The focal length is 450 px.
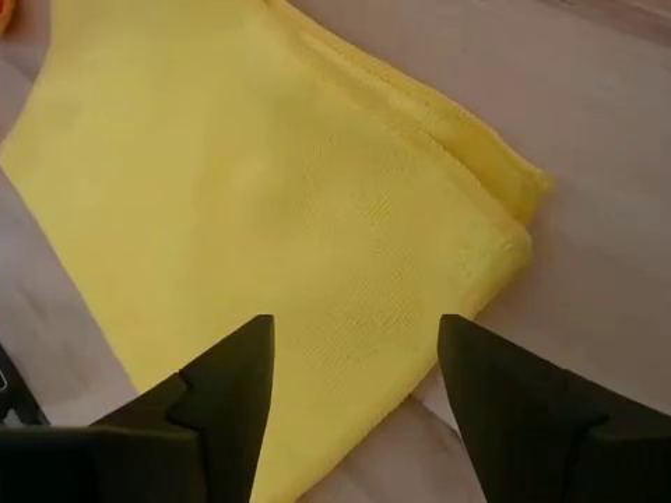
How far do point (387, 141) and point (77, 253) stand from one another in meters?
0.22

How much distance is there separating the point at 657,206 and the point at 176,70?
0.691ft

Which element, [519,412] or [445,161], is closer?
[519,412]

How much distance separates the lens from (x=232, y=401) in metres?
0.07

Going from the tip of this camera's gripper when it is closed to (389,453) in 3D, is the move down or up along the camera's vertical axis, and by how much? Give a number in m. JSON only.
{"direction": "down", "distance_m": 0.056}

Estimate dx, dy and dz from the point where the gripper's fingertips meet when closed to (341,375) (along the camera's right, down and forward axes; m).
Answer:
(-0.005, 0.028, 0.063)

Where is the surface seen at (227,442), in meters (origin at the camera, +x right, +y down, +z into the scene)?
(-0.016, 0.029, 0.068)

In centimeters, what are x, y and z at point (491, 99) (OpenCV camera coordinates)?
(5.0, -4.9, 14.7)

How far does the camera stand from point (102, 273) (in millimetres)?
267

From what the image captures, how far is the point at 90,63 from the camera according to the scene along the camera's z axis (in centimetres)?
26.8

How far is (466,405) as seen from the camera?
3.63 inches

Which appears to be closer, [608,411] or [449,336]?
[608,411]

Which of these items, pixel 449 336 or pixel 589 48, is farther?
pixel 589 48

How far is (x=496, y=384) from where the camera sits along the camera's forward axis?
0.08 meters

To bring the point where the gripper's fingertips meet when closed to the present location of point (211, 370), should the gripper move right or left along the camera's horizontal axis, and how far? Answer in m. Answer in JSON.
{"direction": "left", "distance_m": 0.028}

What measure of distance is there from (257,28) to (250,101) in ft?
0.10

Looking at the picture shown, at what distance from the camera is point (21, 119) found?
0.32 meters

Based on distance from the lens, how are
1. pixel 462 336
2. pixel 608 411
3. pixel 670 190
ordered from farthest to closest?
pixel 670 190 → pixel 462 336 → pixel 608 411

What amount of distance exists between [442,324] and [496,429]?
0.099ft

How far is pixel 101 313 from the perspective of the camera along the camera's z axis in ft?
0.88

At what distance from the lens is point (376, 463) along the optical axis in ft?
0.56

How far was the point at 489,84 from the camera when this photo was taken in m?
0.15

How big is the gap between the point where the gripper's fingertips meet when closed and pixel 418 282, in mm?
51

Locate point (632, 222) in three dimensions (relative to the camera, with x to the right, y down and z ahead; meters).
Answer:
(0.082, -0.008, 0.127)

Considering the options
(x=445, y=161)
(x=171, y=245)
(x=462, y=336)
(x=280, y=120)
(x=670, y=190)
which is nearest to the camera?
(x=462, y=336)

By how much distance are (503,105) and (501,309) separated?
6.5cm

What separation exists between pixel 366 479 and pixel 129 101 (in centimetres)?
22.5
